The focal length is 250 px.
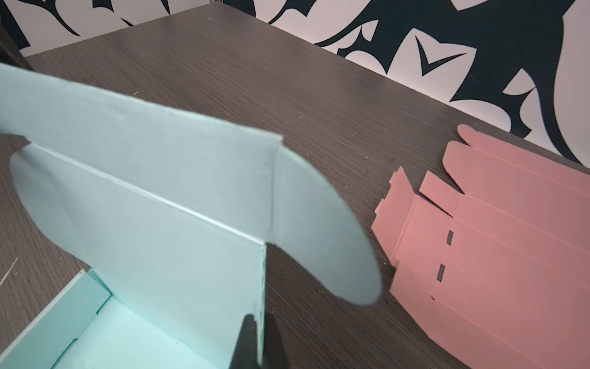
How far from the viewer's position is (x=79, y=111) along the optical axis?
69mm

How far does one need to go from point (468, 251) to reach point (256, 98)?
0.33 meters

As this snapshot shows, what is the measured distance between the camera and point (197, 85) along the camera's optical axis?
40.4 centimetres

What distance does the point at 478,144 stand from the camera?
393mm

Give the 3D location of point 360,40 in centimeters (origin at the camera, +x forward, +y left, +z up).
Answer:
(53.1, -12.9, 27.6)

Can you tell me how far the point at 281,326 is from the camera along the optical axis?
20.6 cm

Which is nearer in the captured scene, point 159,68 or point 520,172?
point 520,172

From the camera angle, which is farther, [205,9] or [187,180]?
[205,9]

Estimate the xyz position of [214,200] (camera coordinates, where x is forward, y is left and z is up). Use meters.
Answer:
(0.072, 0.025, -0.005)

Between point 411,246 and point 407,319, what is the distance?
67 mm

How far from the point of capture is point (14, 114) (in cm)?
8.3

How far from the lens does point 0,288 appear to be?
0.18 m

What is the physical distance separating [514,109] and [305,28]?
0.42 m

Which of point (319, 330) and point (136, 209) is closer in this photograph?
point (136, 209)

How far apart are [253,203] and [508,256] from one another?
1.048ft

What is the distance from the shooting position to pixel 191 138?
0.06 m

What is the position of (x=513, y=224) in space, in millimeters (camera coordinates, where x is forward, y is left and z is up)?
(309, -235, -41)

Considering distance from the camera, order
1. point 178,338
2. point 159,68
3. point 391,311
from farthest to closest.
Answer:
point 159,68
point 391,311
point 178,338

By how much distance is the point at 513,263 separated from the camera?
28.0 cm

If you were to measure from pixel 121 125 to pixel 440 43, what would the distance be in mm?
535

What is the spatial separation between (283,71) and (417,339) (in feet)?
1.39

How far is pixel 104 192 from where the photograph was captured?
96 millimetres

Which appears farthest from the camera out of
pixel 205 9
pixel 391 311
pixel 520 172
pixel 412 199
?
pixel 205 9
